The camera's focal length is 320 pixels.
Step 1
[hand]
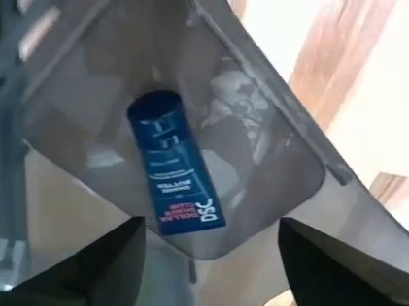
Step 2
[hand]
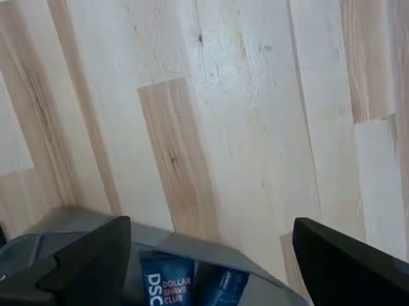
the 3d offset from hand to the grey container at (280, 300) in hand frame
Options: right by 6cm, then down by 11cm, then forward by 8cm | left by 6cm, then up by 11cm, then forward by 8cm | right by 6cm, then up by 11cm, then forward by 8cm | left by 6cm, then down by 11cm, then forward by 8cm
right by 6cm, then down by 11cm, then forward by 8cm
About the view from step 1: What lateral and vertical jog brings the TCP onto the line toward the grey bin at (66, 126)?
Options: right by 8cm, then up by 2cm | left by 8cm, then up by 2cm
left by 8cm, then up by 2cm
